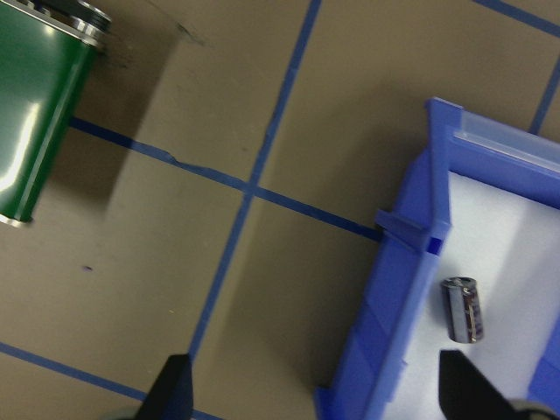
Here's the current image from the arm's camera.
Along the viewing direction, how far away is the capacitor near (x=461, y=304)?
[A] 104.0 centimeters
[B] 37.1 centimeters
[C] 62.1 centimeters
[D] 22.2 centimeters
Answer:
[B]
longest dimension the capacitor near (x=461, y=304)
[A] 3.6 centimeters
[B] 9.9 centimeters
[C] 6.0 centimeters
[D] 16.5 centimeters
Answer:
[C]
